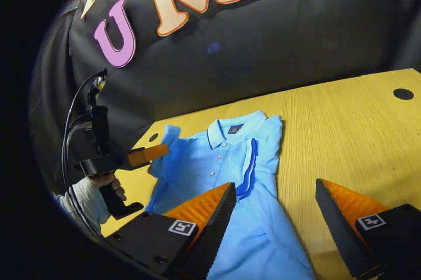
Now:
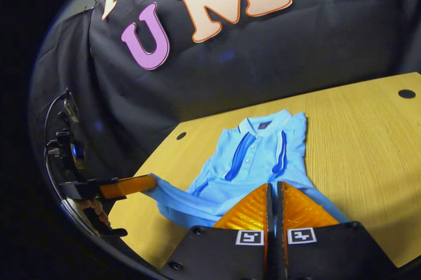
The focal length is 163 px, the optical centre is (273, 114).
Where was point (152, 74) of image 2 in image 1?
[121, 72]
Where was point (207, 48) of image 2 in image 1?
[173, 41]
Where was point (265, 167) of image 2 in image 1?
hidden
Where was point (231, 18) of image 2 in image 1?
[199, 7]
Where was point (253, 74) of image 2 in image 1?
[224, 69]
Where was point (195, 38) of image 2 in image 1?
[160, 31]
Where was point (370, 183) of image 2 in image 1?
hidden
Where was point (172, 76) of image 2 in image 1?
[141, 73]
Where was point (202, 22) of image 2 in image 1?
[168, 13]
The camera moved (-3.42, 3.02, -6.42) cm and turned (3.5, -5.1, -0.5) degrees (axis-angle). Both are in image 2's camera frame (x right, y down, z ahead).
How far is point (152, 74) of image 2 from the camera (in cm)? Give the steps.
Same point in image 1: (121, 72)
Lens distortion: too large to triangulate
Depth ≈ 52.6 cm
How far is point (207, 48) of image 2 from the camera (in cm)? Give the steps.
Same point in image 1: (173, 41)
Lens distortion: too large to triangulate
Depth ≈ 47.9 cm
